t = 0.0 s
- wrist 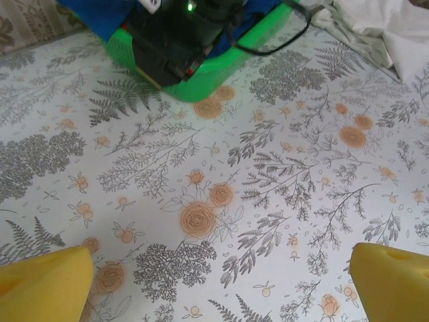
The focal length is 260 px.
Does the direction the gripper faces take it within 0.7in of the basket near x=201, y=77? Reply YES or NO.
NO.
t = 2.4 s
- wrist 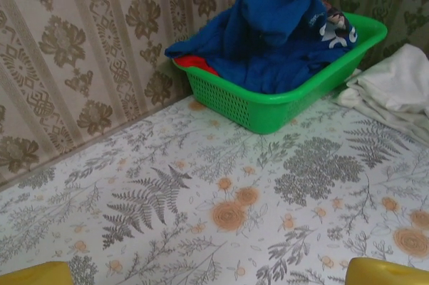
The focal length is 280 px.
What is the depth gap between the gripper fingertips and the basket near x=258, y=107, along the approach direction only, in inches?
13.4in.
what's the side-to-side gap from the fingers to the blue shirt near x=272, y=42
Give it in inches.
My estimate is 3.5in right.
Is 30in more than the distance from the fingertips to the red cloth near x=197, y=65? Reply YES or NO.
YES.
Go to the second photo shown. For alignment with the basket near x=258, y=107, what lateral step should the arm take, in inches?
Close to 3.1in right.
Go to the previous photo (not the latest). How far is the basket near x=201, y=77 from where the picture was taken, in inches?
I'd estimate 12.1in.
